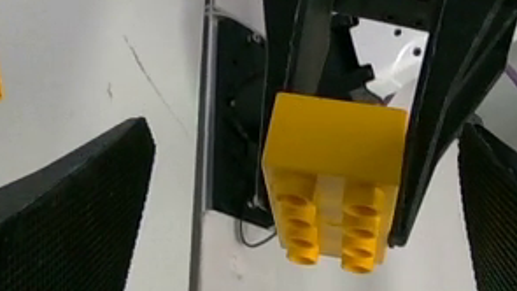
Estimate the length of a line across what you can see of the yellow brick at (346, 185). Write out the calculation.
Actual size ≈ 3.1 cm
Edge pixels: (265, 173), (397, 193)
Apparent size = √((397 − 265)² + (193 − 173)²) = 134 px
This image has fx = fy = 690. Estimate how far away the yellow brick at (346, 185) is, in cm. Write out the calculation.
Depth = focal length × actual size / apparent size = 690 × 3.1 / 134 = 16.0 cm
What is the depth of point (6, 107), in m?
0.451
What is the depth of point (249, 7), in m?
0.720
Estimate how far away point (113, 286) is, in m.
0.129
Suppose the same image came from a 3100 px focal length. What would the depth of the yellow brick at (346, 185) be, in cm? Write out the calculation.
Depth = focal length × actual size / apparent size = 3100 × 3.1 / 134 = 71.7 cm
